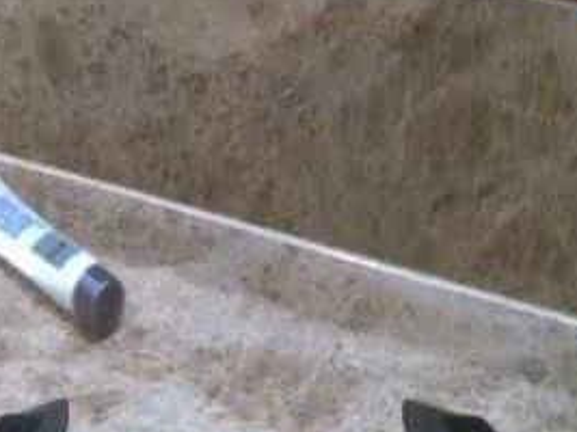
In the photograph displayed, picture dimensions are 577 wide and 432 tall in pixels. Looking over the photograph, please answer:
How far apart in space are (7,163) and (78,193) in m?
0.048

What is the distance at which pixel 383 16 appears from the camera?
0.360m

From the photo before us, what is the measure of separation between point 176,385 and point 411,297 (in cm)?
14.0

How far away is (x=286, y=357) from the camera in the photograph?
34.0cm

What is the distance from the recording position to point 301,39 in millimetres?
367

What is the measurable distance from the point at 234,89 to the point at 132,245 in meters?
0.084

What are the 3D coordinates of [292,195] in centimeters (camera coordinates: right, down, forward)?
(0.1, -0.9, 39.4)

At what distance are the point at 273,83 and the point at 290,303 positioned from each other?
0.288 ft

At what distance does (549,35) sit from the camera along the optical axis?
356mm

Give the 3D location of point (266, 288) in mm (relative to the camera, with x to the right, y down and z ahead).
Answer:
(-13, 28, 372)

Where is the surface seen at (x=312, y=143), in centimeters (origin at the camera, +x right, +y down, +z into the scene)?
(1.1, -2.9, 38.4)

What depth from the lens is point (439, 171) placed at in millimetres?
382

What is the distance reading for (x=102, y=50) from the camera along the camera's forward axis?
37.8 cm

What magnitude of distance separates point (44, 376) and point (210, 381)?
7.4 centimetres

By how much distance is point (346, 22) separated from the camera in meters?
0.363

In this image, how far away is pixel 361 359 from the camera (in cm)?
34.8

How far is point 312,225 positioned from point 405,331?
0.068 metres

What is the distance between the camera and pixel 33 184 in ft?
1.285
